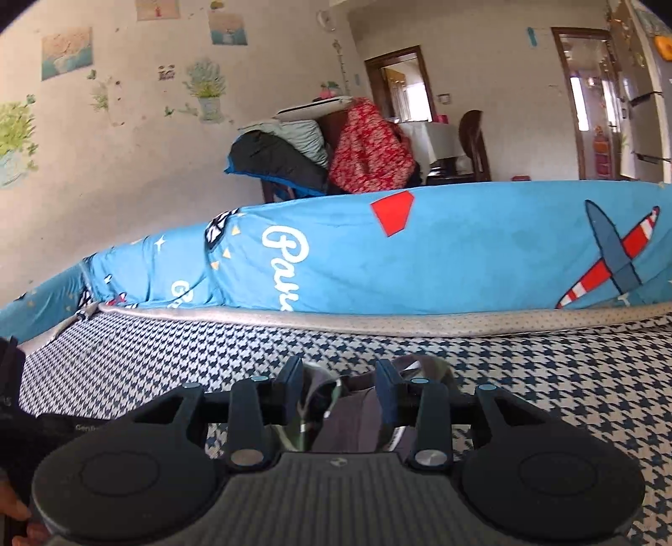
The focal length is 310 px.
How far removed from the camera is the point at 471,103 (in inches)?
116.70

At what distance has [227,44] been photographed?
1.498m

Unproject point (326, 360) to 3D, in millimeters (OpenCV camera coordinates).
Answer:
(-14, 82, 373)

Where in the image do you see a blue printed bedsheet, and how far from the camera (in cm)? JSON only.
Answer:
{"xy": [462, 252], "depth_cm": 36.7}

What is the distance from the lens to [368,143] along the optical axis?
48.46 inches

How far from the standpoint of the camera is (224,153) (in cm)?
165.2

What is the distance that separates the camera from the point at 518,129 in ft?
9.079

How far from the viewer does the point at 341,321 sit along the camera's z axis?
433 mm

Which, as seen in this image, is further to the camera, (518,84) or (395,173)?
(518,84)

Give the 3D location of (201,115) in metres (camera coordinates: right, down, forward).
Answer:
(-0.795, -1.032, 1.494)

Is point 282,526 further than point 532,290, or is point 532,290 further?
point 532,290

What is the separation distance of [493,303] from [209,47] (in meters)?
2.130

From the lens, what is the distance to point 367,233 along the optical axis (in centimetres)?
41.8

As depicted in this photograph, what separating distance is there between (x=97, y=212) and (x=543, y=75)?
413.7 centimetres

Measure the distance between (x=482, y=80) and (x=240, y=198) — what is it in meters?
3.103

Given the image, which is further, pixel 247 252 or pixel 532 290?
pixel 247 252

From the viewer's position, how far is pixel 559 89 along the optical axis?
7.356 feet

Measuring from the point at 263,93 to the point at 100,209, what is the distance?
4.353 ft
